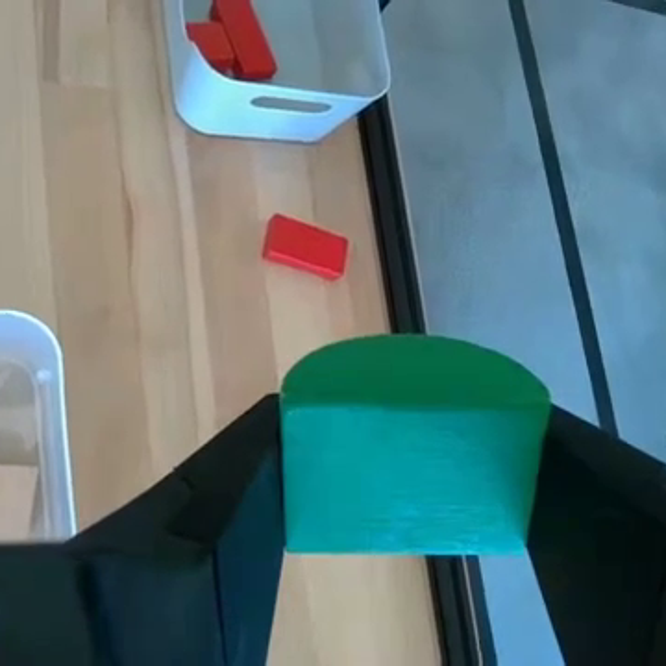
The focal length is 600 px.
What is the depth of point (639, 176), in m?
2.02
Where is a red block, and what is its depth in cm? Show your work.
Pixel: (304, 248)
Opposite edges: (266, 234), (345, 261)
Apparent size = √((345 - 266)² + (261 - 234)²) = 83 px
Physical size ≈ 6.3 cm
Depth = focal length · physical size / apparent size = 600 · 6.3 / 83 = 45.5 cm
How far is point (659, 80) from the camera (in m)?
2.18
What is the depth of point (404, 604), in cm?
43.8
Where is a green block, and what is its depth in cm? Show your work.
Pixel: (415, 413)
Opposite edges: (283, 444), (539, 444)
Apparent size = 539 - 283 = 256 px
Physical size ≈ 3.8 cm
Depth = focal length · physical size / apparent size = 600 · 3.8 / 256 = 8.9 cm
